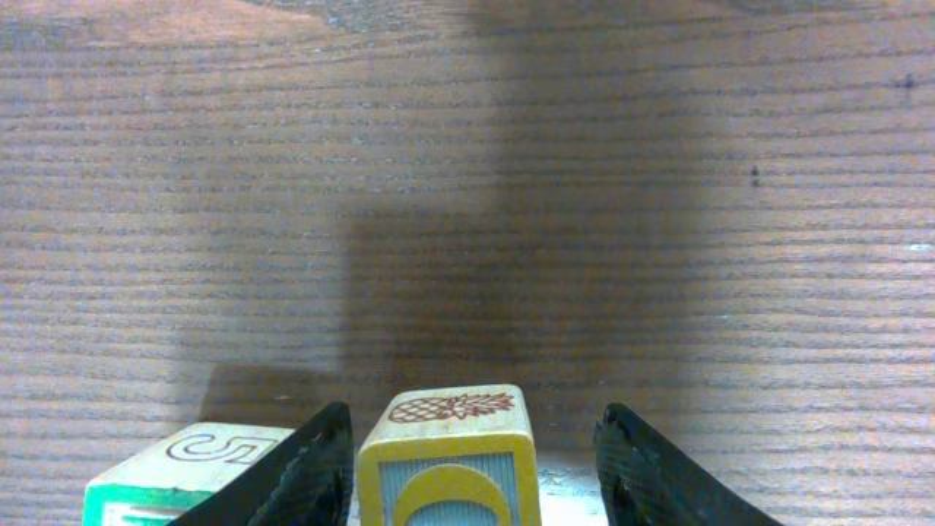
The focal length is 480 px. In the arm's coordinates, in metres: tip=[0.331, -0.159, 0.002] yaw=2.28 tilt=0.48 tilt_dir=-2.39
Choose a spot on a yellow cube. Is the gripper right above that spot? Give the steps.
Yellow cube: pixel (446, 462)
Going straight down, the gripper lands at: (466, 431)
Offset right in the image ≈ -0.002 m
Offset up in the image ≈ 0.002 m
Image right, in the arm's axes = (cos(yaw), sin(yaw)) = (cos(2.28), sin(2.28)) = (-0.651, 0.759)
Image up, in the arm's axes = (-sin(yaw), cos(yaw)) = (-0.759, -0.651)
Move = offset right × image right + offset up × image up = -0.002 × (-0.651, 0.759) + 0.002 × (-0.759, -0.651) = (0.000, -0.003) m
Goal = tip + move = (0.331, -0.159) + (0.000, -0.003) = (0.331, -0.162) m
Distance to move = √(0.000² + (-0.003)²) = 0.003 m
Lined up (within 0.02 m)? 0.003 < 0.02, so yes
